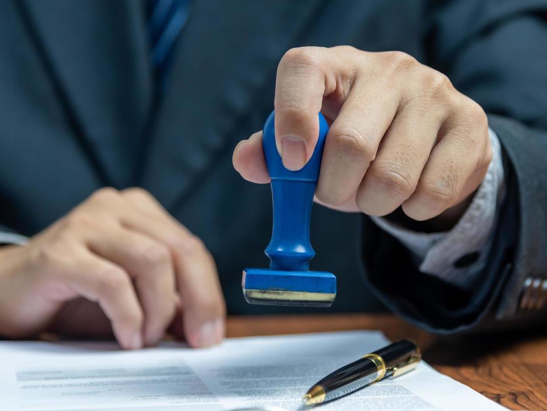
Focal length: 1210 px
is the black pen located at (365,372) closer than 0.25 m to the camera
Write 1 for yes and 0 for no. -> 0
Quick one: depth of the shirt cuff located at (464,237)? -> That's 0.601 m.
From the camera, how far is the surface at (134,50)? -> 0.817 m.
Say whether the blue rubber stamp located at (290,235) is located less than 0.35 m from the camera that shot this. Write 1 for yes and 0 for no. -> 0
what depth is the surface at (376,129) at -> About 0.492 m from the camera.
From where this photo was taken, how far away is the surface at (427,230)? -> Somewhere near 0.613 m.
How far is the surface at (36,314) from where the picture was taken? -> The depth is 0.633 m.
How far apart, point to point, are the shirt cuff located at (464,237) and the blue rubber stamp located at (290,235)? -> I'd say 0.131 m.
